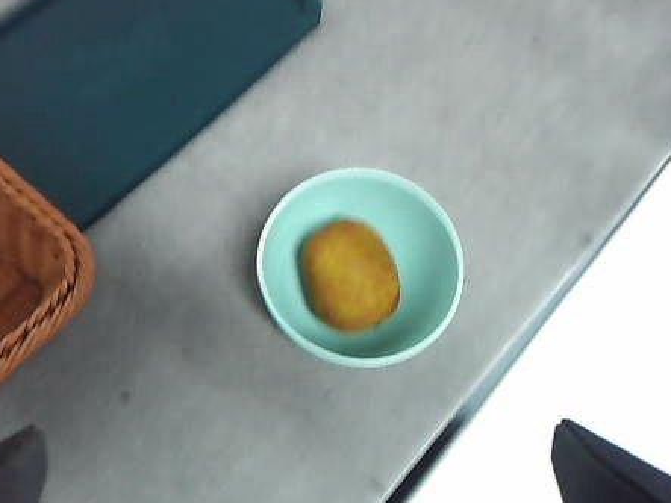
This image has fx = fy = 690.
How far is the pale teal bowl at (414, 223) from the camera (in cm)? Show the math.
Actual size: about 12.0 cm
Edge pixels: (258, 267), (462, 267)
Size in the image = 462 - 258 = 204 px
Depth = focal length * actual size / size in the image = 690 * 12.0 / 204 = 40.6 cm
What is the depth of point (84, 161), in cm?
46.3
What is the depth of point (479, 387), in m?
0.438
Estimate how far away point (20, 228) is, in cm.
39.6
